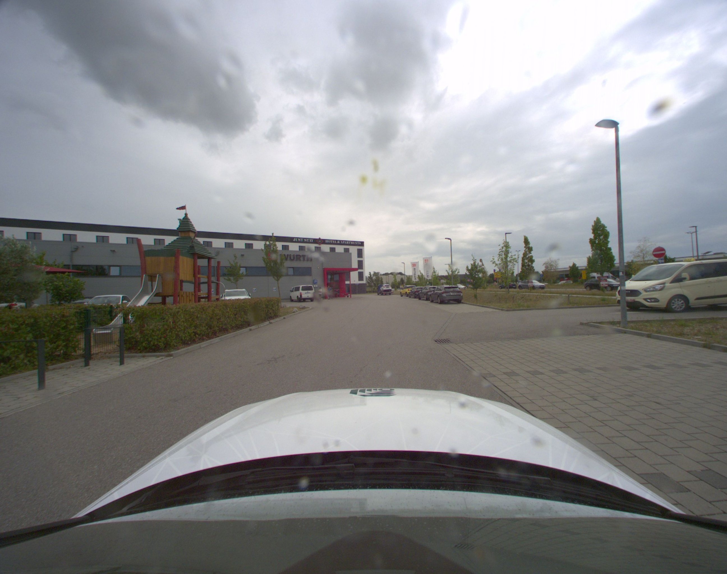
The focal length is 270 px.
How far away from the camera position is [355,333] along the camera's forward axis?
8.91 metres

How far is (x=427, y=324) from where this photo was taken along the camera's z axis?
10.4 meters

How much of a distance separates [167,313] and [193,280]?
21.0 ft

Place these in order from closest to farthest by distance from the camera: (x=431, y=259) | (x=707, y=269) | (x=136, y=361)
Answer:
(x=136, y=361)
(x=707, y=269)
(x=431, y=259)

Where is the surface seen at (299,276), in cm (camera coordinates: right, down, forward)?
(-946, -126, 3725)

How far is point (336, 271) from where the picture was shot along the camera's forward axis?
40833 mm

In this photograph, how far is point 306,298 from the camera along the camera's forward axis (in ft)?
105

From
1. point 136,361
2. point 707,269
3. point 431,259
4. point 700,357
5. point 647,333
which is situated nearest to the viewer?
point 700,357

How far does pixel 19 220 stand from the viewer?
44.3m

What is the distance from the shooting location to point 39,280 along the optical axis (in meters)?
5.72

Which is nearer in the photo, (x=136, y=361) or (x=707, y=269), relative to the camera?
(x=136, y=361)

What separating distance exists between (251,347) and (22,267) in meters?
4.79

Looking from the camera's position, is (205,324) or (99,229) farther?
(99,229)

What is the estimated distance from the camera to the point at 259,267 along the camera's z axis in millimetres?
34837

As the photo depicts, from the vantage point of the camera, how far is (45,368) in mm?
5361

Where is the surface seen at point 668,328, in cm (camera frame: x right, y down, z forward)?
(824, 117, 748)

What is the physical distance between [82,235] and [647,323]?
2826 inches

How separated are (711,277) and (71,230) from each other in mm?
75222

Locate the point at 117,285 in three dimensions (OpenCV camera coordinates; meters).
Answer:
(-25.65, 0.03, 27.80)

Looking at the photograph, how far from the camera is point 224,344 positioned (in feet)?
25.1

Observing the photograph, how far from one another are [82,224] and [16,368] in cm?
6270

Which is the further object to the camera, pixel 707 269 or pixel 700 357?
pixel 707 269

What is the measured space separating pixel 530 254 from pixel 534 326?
101 feet
